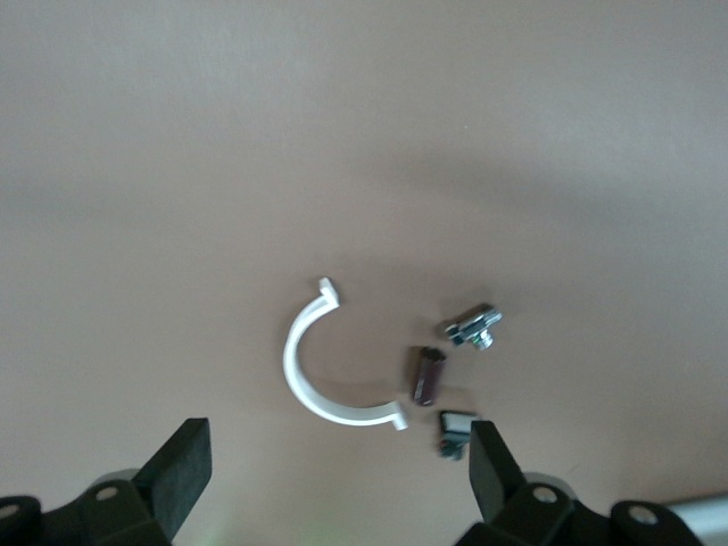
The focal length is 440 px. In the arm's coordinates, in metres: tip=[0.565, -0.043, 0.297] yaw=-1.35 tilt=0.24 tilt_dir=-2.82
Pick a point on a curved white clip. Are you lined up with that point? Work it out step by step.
Curved white clip: pixel (324, 304)
Where the gripper would land: (349, 243)
Gap right in the picture ~ -0.028 m
Gap up in the picture ~ -0.059 m
Picture right, in the arm's axes = (cos(yaw), sin(yaw)) = (cos(-1.35), sin(-1.35)) = (0.219, -0.976)
Picture up, in the arm's axes = (-sin(yaw), cos(yaw)) = (0.976, 0.219)
Move = gap right * picture right + gap up * picture up = -0.028 * (0.219, -0.976) + (-0.059) * (0.976, 0.219) = (-0.064, 0.014) m
Goal = tip + move = (0.565, -0.043) + (-0.064, 0.014) = (0.501, -0.029) m
Length of the move = sqrt((-0.064)**2 + 0.014**2) = 0.066 m
Lined up (within 0.02 m)? 0.066 >= 0.02, so no
